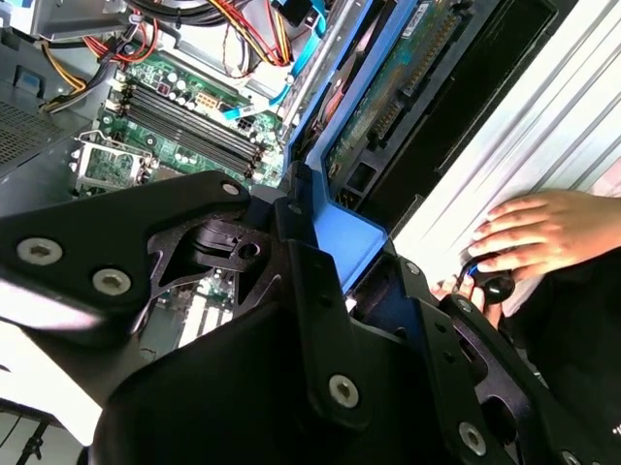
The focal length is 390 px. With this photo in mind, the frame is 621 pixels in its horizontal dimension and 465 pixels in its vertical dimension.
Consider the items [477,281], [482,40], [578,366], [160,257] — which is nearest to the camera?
[160,257]

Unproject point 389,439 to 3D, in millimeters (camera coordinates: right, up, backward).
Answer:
(15, -38, -69)

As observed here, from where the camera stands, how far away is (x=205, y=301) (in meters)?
0.491

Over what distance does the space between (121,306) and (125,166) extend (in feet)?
1.248

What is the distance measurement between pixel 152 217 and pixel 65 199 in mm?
394

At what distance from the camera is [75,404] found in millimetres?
62

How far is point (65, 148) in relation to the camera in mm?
346

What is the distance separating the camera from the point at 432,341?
8.8 cm

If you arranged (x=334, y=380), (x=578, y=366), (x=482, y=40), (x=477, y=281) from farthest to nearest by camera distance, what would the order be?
(x=578, y=366) > (x=477, y=281) > (x=482, y=40) > (x=334, y=380)

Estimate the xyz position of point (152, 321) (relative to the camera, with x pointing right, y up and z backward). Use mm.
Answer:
(-170, -99, -416)

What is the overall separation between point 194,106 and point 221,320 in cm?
25.8

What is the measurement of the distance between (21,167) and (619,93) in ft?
1.827

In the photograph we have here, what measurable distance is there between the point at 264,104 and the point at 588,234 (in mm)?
383

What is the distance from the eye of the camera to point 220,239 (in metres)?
0.103

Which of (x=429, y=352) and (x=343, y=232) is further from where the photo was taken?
(x=343, y=232)

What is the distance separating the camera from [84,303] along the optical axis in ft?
0.200

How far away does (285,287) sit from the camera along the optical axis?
0.285ft

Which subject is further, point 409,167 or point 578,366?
point 578,366

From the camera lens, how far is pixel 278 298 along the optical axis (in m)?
0.089

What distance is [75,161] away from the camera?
0.371 m

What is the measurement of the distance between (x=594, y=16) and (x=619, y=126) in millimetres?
123

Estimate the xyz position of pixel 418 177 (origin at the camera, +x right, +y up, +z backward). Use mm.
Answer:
(39, 19, -136)

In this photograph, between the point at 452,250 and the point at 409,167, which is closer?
the point at 409,167
